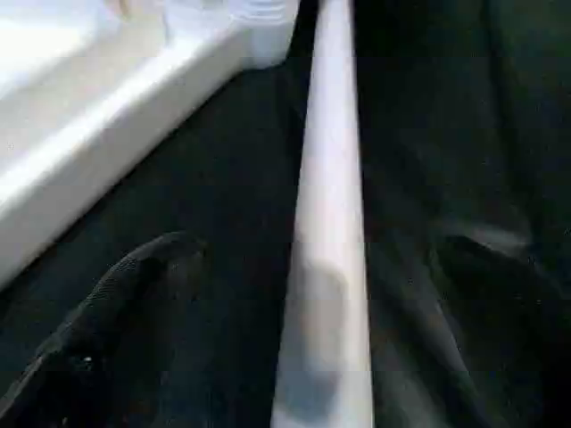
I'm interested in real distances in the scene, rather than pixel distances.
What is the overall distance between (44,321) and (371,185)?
0.203 m

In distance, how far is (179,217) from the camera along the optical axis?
0.206 metres

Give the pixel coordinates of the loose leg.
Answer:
(328, 222)

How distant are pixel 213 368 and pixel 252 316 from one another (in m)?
0.031

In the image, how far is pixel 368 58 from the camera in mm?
311

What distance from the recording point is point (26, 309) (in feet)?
0.559

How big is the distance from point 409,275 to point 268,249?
85mm

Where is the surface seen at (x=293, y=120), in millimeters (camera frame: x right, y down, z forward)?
(5, -71, 253)

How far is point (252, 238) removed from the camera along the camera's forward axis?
0.204m

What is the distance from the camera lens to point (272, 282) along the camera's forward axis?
192mm

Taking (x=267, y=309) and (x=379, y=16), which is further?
(x=379, y=16)

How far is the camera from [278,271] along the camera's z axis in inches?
7.70

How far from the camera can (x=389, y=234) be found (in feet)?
0.732

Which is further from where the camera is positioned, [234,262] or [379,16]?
[379,16]

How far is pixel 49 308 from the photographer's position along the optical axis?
6.77 inches

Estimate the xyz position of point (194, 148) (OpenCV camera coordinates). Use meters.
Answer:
(-0.060, -0.047, 0.232)

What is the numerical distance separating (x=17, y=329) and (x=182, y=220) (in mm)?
93
